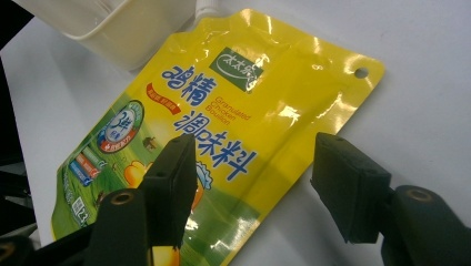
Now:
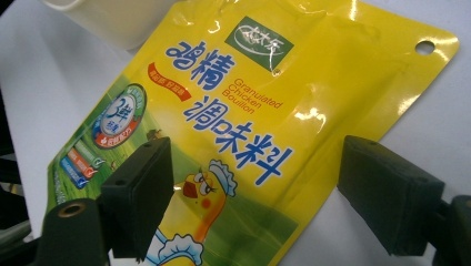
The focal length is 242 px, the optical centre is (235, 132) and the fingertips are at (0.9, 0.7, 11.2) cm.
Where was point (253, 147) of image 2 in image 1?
[226, 150]
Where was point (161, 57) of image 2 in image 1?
[158, 78]
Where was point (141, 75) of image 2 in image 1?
[141, 93]
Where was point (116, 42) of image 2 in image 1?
[119, 64]
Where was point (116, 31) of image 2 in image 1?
[120, 56]
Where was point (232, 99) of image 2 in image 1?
[213, 113]
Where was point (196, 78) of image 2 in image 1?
[185, 96]
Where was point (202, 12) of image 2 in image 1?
[193, 42]
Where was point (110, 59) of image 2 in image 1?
[113, 78]
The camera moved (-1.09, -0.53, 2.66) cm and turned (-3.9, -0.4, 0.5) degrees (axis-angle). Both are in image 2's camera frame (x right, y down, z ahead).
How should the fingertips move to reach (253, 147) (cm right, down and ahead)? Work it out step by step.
Match in image 1: (226, 150)
Lens distortion: small
With the camera's turn undone = (226, 150) rotated by (3.9, 0.4, -0.5) degrees = (228, 134)
Parallax in x = 228 - 253 = -25 px
Pixels from centre = 228 - 235 = -7 px
Depth = (focal length * move right - pixels from centre * move ahead) / parallax = (242 * (-1.09) - (-7) * 2.66) / (-25) = (-263.78 - (-18.62)) / (-25) = -245.16 / (-25) = 9.8 cm
Right of the camera = (x - centre x) * depth / focal length = (253 - 235) * 9.8 / 242 = 0.7 cm
Down from the camera = (y - centre y) * depth / focal length = (147 - 132) * 9.8 / 242 = 0.6 cm
From the fingertips = (right, down, depth) - fingertips = (0.7, 0.6, 9.8) - (0.9, 0.7, 11.2) = (-0.2, -0.1, -1.4) cm
Is that point where the fingertips would close? yes
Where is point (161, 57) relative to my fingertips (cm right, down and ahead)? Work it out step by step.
Match in image 1: (158, 78)
Lens distortion: small
With the camera's turn undone = (158, 78) rotated by (3.9, 0.4, -0.5) degrees = (158, 61)
Parallax in y = 61 - 57 = 4 px, too small to triangulate
Depth ≈ 14.7 cm
Right of the camera = (x - centre x) * depth / focal length = (161 - 235) * 14.7 / 242 = -4.5 cm
Down from the camera = (y - centre y) * depth / focal length = (57 - 132) * 14.7 / 242 = -4.6 cm
From the fingertips = (right, down, depth) - fingertips = (-4.5, -4.6, 14.7) - (0.9, 0.7, 11.2) = (-5.4, -5.3, 3.5) cm
Is that point where the fingertips would close? no
